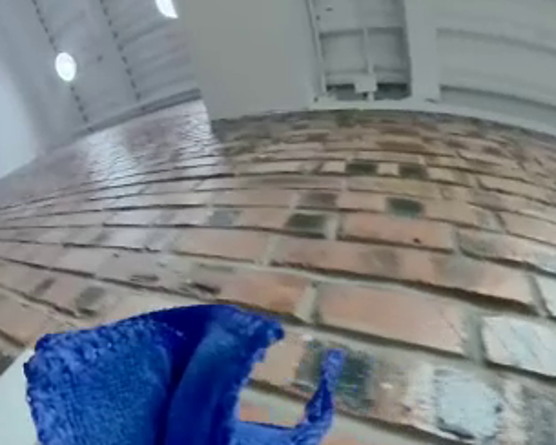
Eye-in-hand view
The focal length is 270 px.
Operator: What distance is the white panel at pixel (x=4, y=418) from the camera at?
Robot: 4 inches
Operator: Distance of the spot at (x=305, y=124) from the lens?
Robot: 31 inches
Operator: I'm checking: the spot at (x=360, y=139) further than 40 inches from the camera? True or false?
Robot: false
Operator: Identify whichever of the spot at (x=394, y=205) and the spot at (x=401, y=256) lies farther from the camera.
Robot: the spot at (x=394, y=205)
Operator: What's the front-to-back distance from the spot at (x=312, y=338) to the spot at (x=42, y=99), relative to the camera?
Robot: 130 inches
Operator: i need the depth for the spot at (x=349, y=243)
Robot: 11 inches
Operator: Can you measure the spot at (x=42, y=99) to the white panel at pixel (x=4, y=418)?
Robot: 209 inches
